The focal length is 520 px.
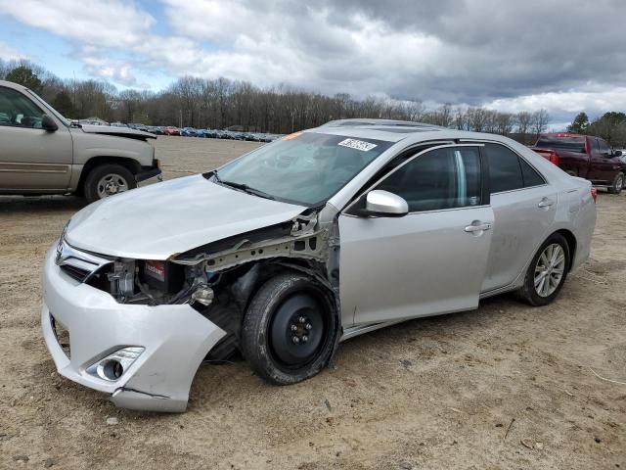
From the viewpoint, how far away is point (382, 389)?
3314mm

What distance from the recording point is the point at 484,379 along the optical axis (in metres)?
3.54

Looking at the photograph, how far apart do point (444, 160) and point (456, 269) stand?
850mm

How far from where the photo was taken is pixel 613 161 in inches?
650

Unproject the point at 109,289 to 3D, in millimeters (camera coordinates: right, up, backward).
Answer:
(-1108, -295, -2838)

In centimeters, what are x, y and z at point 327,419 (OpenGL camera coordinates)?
(8, -104, -294)

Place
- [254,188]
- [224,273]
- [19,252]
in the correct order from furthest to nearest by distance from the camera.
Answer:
[19,252]
[254,188]
[224,273]

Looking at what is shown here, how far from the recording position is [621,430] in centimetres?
306

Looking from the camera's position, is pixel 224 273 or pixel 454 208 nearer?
pixel 224 273

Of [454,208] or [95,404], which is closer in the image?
[95,404]

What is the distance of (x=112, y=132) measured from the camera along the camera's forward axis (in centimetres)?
830

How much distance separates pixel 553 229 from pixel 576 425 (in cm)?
218

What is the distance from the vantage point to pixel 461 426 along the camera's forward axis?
2.97 meters

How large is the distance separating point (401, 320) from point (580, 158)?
13.6 meters

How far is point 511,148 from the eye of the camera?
4715 millimetres

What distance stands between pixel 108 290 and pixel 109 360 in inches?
15.4

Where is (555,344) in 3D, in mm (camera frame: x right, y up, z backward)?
(1957, -882, -4223)

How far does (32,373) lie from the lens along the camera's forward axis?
3.19m

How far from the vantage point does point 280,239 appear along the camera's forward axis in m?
3.13

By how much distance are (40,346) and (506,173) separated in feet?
12.7

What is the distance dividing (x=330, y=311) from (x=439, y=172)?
4.72ft

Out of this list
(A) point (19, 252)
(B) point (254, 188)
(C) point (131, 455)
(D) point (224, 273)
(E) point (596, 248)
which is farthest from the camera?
(E) point (596, 248)

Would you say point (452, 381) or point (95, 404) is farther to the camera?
point (452, 381)
